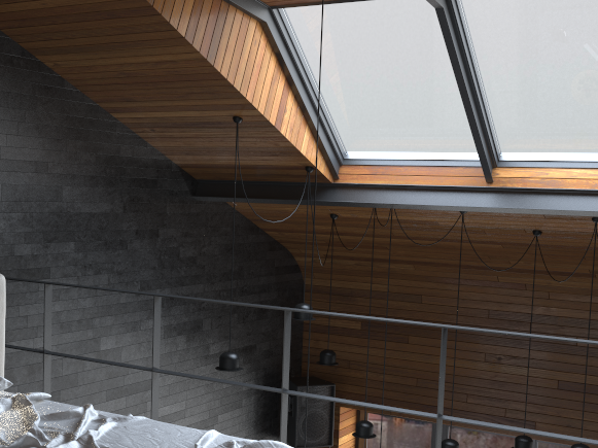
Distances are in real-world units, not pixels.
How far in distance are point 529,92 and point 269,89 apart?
183cm

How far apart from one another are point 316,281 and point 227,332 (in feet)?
5.26

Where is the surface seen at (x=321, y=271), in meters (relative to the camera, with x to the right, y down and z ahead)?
(0.25, 0.52, 10.06)

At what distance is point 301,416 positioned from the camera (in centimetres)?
957

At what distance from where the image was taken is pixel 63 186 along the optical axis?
268 inches

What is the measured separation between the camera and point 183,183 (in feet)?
26.8

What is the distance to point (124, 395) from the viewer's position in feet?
24.7

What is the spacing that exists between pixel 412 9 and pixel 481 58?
589 millimetres

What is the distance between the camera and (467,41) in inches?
248

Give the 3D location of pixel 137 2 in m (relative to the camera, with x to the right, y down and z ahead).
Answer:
(-0.96, -1.31, 5.47)

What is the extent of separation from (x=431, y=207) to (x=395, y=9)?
64.5 inches

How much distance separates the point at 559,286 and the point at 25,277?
5022 millimetres

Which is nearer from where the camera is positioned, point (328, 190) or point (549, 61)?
point (549, 61)

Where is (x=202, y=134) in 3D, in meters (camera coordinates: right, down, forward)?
(-0.77, -0.71, 7.25)

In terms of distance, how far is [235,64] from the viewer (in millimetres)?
6290

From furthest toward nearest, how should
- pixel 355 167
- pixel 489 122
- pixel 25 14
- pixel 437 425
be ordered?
pixel 355 167 > pixel 489 122 > pixel 25 14 > pixel 437 425

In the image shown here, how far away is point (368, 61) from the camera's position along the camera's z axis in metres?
6.82

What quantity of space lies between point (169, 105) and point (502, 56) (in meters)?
2.41

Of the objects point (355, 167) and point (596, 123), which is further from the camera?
point (355, 167)

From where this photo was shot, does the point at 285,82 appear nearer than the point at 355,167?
Yes

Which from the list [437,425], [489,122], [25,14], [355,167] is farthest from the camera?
[355,167]

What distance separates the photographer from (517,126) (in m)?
6.83

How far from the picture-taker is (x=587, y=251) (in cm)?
797
